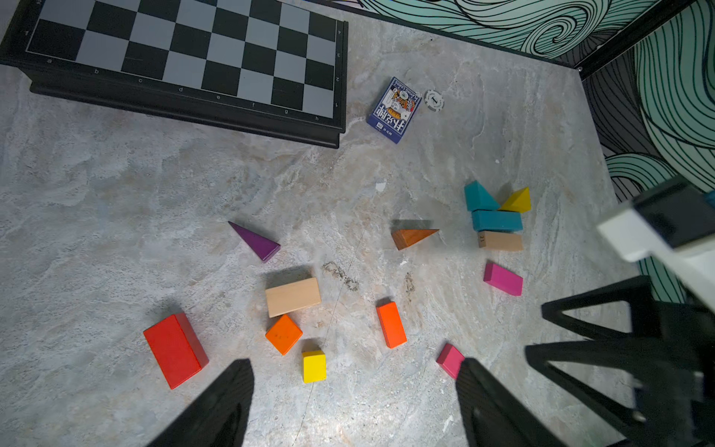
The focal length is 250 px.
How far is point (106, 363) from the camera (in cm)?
24.7
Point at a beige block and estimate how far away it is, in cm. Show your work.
Location: (291, 297)
Opposite edges: (267, 303), (318, 290)
Span in the image = √((318 − 267)² + (303 − 290)²) = 53 px
True span ≈ 5.7 cm
Depth = focal length × true span / span in the image = 250 × 5.7 / 53 = 26.9 cm
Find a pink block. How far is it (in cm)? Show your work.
Location: (507, 281)
Opposite edges: (485, 270), (522, 288)
Span in the image = √((522 − 485)² + (288 − 270)²) = 41 px
True span ≈ 6.6 cm
Depth = focal length × true span / span in the image = 250 × 6.6 / 41 = 40.2 cm
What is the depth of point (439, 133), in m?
0.432
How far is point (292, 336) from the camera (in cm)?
27.2
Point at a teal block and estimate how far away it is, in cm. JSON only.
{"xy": [495, 221], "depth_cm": 40.8}
